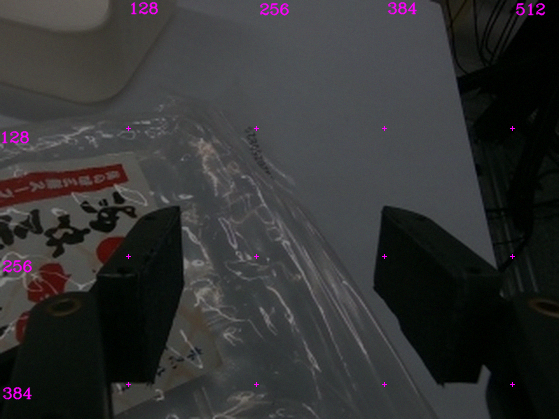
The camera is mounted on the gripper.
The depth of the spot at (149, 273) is 7.1 cm.
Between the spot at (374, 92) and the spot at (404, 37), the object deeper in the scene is the spot at (404, 37).
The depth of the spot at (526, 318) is 6.5 cm.
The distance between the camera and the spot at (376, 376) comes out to 15.3 cm.
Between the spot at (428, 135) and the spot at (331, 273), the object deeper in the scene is the spot at (428, 135).
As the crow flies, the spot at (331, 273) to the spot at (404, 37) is 23.3 cm.
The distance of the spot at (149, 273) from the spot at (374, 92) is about 23.3 cm.
